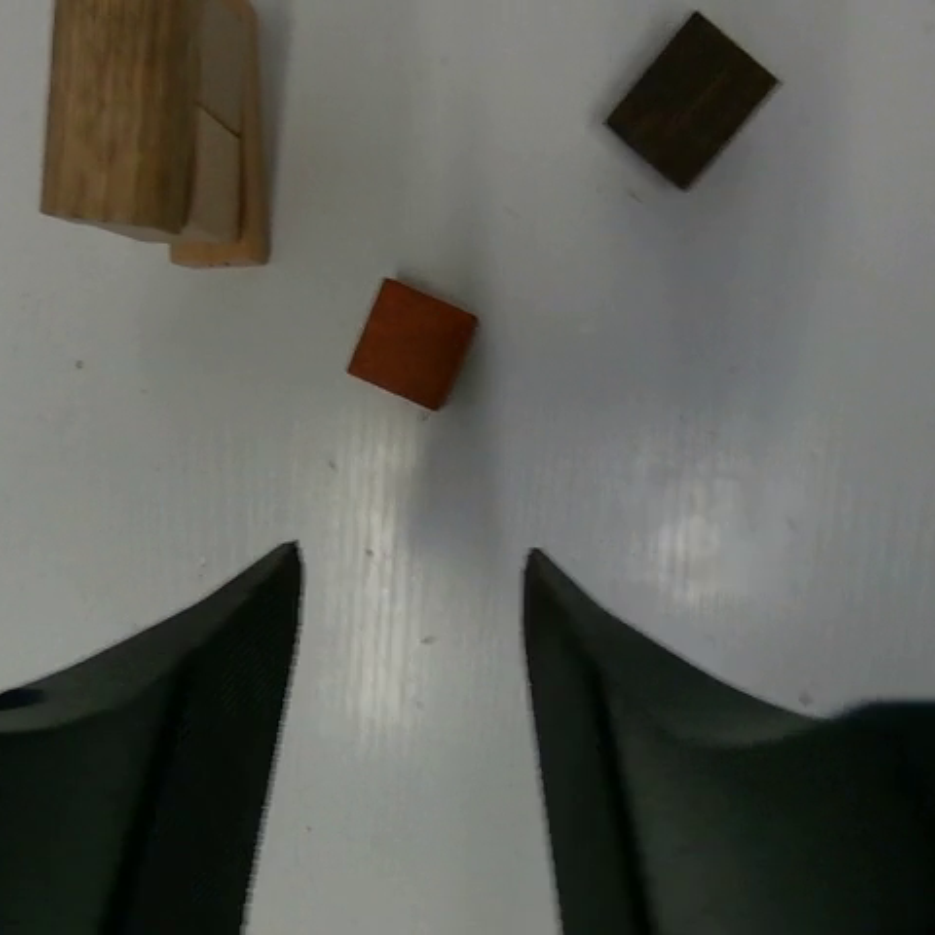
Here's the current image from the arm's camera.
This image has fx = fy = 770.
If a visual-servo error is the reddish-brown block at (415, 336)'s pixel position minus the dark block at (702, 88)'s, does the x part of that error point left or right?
Left.
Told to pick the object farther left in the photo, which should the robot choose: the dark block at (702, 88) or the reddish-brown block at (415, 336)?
The reddish-brown block.
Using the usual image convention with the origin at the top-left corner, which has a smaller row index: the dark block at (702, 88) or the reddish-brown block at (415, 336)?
The dark block.
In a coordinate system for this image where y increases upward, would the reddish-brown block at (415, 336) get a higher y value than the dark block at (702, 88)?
No.
